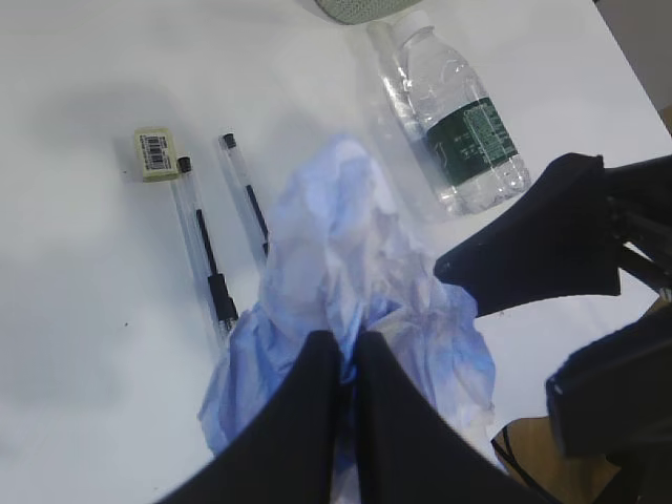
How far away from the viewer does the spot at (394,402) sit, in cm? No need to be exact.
Looks like 9 centimetres.

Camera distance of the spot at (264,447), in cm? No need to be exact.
It's roughly 7 centimetres from the lens.

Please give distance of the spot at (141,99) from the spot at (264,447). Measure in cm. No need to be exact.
Just about 32 centimetres.

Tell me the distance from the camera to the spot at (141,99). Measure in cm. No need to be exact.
About 35 centimetres.

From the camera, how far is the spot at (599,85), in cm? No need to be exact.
Estimated at 60 centimetres.

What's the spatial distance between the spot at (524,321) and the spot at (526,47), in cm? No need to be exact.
Estimated: 30 centimetres.

